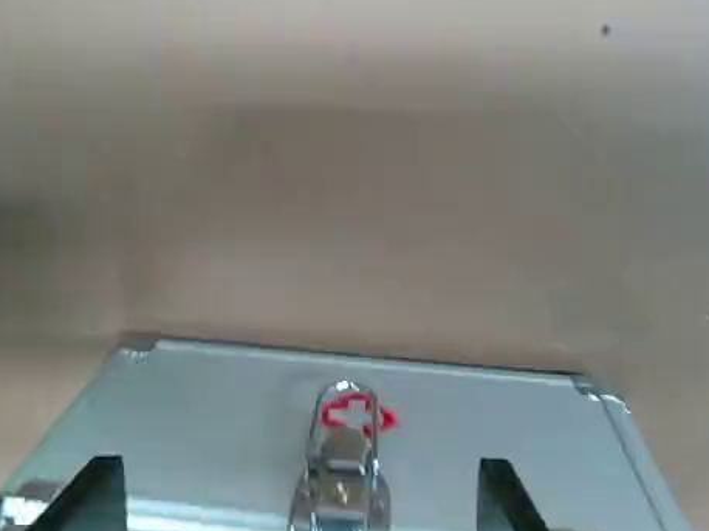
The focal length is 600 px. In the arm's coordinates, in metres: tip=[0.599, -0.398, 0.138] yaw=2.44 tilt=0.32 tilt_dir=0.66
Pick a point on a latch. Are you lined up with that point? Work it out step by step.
Latch: pixel (344, 463)
Going straight down, the gripper lands at: (345, 255)
Offset right in the image ~ 0.007 m
Offset up in the image ~ -0.042 m
Image right, in the arm's axes = (cos(yaw), sin(yaw)) = (cos(2.44), sin(2.44)) = (-0.764, 0.645)
Image up, in the arm's axes = (-sin(yaw), cos(yaw)) = (-0.645, -0.764)
Move = offset right * image right + offset up * image up = 0.007 * (-0.764, 0.645) + (-0.042) * (-0.645, -0.764) = (0.022, 0.037) m
New position = tip + move = (0.599, -0.398) + (0.022, 0.037) = (0.621, -0.361) m
Length of the move = sqrt(0.022**2 + 0.037**2) = 0.043 m
Lined up (within 0.02 m)? 0.043 >= 0.02, so no
